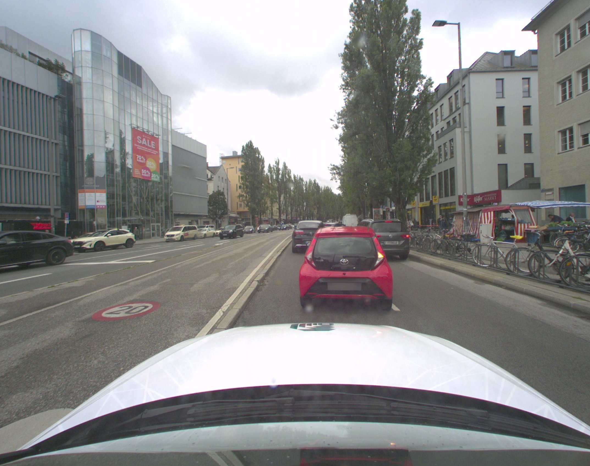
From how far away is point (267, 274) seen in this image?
790 cm

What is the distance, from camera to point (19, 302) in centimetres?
560

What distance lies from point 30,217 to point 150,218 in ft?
39.8

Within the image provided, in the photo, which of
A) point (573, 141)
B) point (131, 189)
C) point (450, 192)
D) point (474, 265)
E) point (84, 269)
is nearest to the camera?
point (474, 265)

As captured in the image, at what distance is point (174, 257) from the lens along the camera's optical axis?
41.5ft

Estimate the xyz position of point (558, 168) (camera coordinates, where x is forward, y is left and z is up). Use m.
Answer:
(20.27, -21.32, 5.12)

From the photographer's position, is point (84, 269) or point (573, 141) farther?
point (573, 141)

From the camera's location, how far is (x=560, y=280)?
5.35m

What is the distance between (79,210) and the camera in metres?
33.5

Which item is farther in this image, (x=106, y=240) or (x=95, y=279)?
(x=106, y=240)

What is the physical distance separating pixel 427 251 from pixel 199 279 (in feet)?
30.2

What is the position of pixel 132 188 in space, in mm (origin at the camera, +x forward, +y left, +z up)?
(37560, 22158, 6156)

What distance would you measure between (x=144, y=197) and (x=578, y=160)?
4753cm

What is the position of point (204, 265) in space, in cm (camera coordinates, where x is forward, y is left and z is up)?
(959, 313, -109)

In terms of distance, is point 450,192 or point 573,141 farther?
point 450,192

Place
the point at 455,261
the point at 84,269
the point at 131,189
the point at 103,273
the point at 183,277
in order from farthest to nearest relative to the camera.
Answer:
the point at 131,189 > the point at 84,269 > the point at 103,273 > the point at 455,261 > the point at 183,277

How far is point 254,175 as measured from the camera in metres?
77.0

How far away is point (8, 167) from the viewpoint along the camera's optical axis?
29445 millimetres

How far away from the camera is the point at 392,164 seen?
27285 millimetres

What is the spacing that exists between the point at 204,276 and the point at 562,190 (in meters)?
27.5

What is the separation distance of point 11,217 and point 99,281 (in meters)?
35.5

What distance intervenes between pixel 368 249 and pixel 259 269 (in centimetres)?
432

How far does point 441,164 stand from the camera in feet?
115
